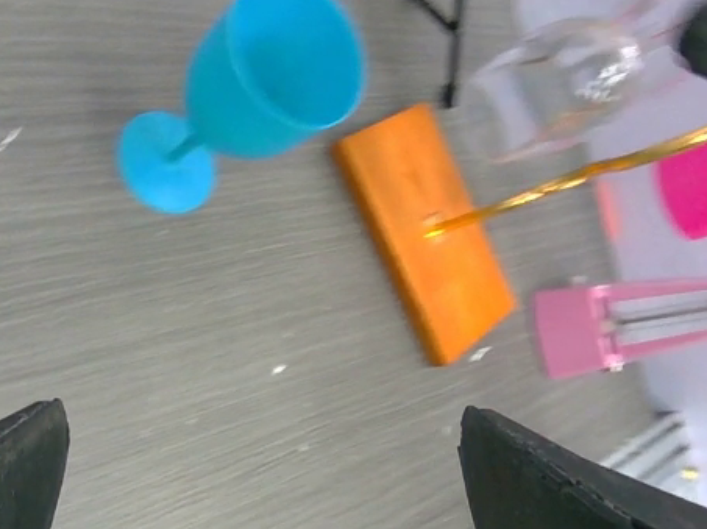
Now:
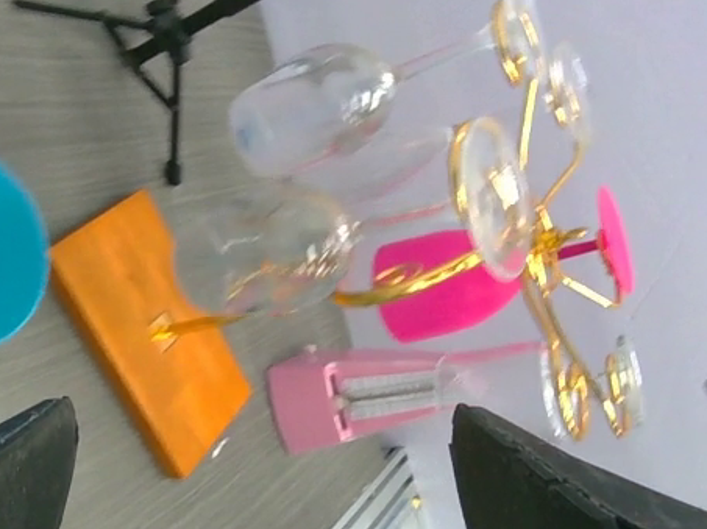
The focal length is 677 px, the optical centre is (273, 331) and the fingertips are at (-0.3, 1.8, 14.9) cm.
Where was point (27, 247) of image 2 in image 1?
[350, 70]
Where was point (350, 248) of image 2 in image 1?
[637, 69]
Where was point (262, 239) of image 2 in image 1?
[548, 73]
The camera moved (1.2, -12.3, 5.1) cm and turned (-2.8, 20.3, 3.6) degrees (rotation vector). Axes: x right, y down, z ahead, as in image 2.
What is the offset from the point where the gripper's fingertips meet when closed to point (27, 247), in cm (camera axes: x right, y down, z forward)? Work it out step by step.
Same point in image 1: (350, 70)
Lens distortion: small
With the camera's turn undone = (350, 70) rotated by (2.8, -20.3, -3.6) degrees = (87, 26)
Parallax in y = 26 - 247 = -221 px
Pixels from centre = 26 - 331 = -305 px
Depth = (focal length * move down - pixels from centre * move ahead) / parallax = (677 * (-12.3) - (-305) * 5.1) / (-221) = (-8327.1 - (-1555.5)) / (-221) = -6771.6 / (-221) = 30.6 cm
Right of the camera = (x - centre x) * depth / focal length = (27 - 273) * 30.6 / 677 = -11.1 cm
Down from the camera = (y - centre y) * depth / focal length = (247 - 331) * 30.6 / 677 = -3.8 cm
From the fingertips = (right, down, depth) - fingertips = (-11.1, -3.8, 30.6) - (-0.3, 1.8, 14.9) = (-10.8, -5.6, 15.7) cm
Would the fingertips close on that exact spot? no
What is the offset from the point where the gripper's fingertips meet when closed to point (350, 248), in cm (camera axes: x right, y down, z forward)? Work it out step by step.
Same point in image 1: (637, 69)
Lens distortion: small
With the camera's turn undone = (637, 69) rotated by (2.8, -20.3, -3.6) degrees = (356, 48)
Parallax in y = 48 - 248 = -200 px
Pixels from centre = 48 - 331 = -283 px
Depth = (focal length * move down - pixels from centre * move ahead) / parallax = (677 * (-12.3) - (-283) * 5.1) / (-200) = (-8327.1 - (-1443.3)) / (-200) = -6883.8 / (-200) = 34.4 cm
Right of the camera = (x - centre x) * depth / focal length = (350 - 273) * 34.4 / 677 = 3.9 cm
Down from the camera = (y - centre y) * depth / focal length = (248 - 331) * 34.4 / 677 = -4.2 cm
From the fingertips = (right, down, depth) - fingertips = (3.9, -4.2, 34.4) - (-0.3, 1.8, 14.9) = (4.2, -6.0, 19.5) cm
Would the fingertips close on that exact spot? no
